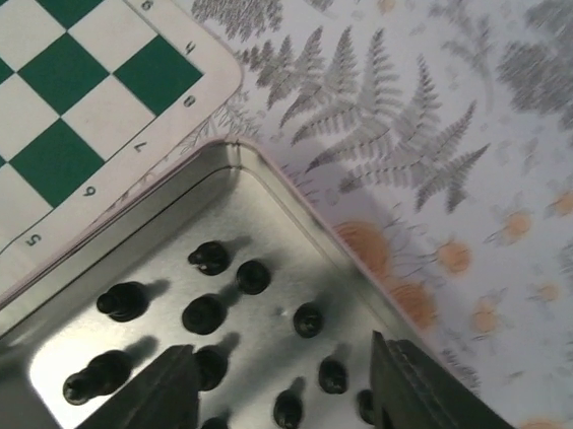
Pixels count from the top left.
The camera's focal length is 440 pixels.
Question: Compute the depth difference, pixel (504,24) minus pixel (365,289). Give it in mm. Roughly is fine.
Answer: The depth of pixel (504,24) exceeds that of pixel (365,289) by 40 mm.

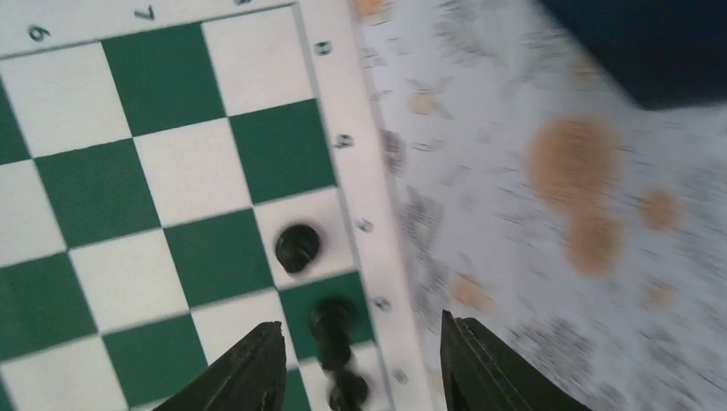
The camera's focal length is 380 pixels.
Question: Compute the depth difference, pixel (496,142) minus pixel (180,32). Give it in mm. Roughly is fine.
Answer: The depth of pixel (496,142) exceeds that of pixel (180,32) by 26 mm.

